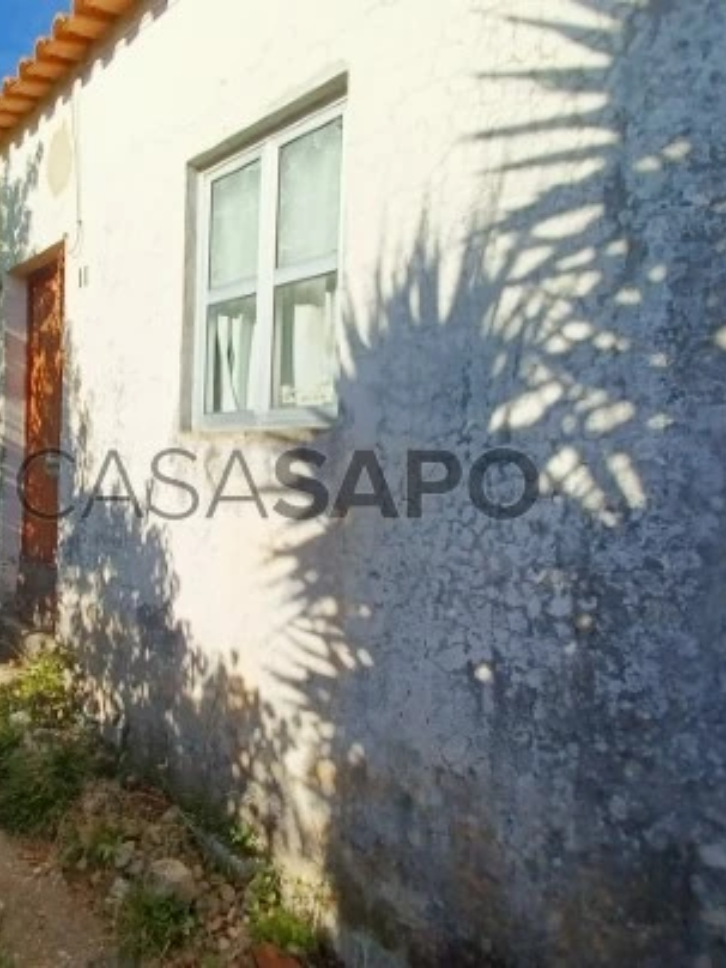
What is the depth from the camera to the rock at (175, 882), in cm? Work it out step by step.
Opposite edges: (146, 880), (196, 880)
Actual span parallel to the image plane ≈ 20.2 cm
Apparent span = 196 − 146 = 50 px
Focal length ≈ 770 px
Depth = focal length × actual span / apparent span = 770 × 20.2 / 50 = 311.1 cm
